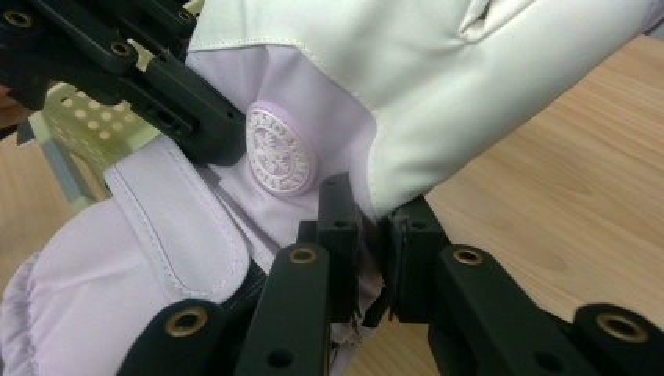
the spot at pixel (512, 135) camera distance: 290 mm
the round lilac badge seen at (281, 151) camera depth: 88 mm
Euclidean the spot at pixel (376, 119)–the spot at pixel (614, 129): 298 mm
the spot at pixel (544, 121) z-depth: 292 mm
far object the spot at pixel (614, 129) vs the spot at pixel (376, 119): the spot at pixel (614, 129)
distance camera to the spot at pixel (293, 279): 60 mm
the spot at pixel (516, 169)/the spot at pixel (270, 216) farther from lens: the spot at pixel (516, 169)
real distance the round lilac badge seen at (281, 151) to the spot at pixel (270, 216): 18 mm
